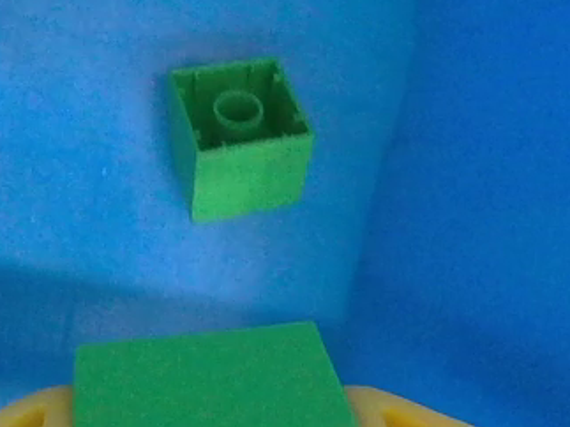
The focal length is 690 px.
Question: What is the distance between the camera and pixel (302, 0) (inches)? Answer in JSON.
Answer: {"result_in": 8.0}

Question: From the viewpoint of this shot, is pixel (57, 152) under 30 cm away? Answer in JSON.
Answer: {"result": true}

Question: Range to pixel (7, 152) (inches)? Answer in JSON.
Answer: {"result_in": 7.2}

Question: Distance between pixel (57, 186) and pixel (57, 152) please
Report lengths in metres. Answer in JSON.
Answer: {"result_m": 0.009}

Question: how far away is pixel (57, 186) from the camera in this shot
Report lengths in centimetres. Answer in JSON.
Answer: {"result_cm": 18.7}

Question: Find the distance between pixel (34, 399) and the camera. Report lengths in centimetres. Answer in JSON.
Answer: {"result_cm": 8.5}

